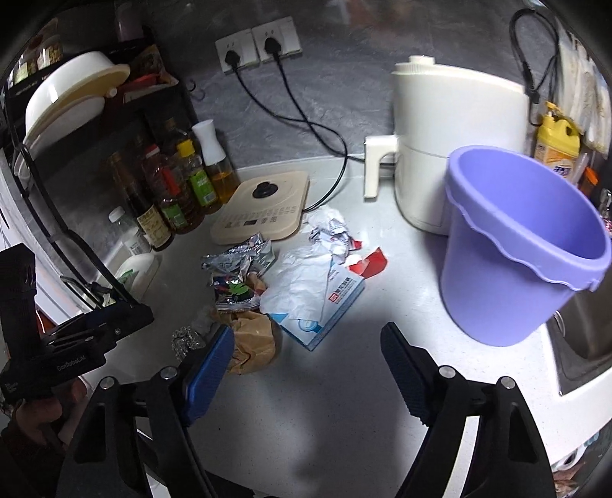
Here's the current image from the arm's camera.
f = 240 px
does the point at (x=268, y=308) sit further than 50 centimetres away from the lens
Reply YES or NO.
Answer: NO
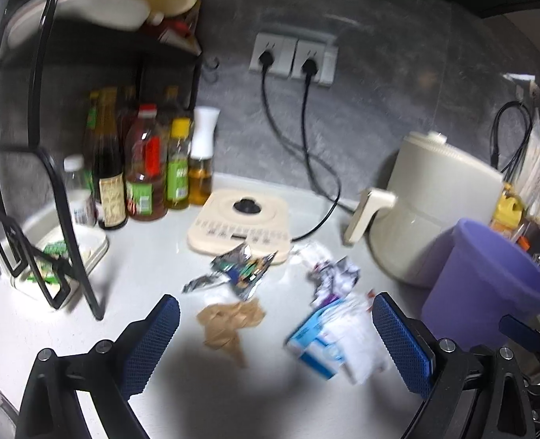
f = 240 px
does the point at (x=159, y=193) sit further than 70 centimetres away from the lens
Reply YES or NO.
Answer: NO
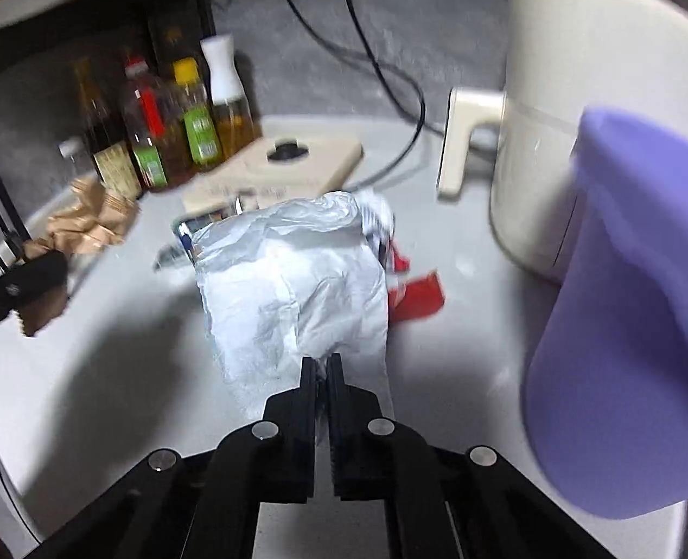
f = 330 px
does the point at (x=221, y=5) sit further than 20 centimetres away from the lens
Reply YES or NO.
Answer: YES
